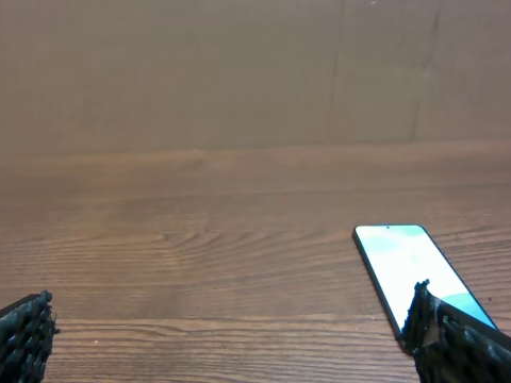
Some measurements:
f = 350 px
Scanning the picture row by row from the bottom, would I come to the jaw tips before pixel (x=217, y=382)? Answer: no
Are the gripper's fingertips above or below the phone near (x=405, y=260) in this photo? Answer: below
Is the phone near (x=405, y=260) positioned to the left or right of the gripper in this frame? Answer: right
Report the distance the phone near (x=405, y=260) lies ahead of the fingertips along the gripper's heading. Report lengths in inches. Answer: 7.9 inches
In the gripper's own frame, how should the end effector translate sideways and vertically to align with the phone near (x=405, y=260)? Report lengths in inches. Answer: right by 7.1 inches / down by 5.3 inches
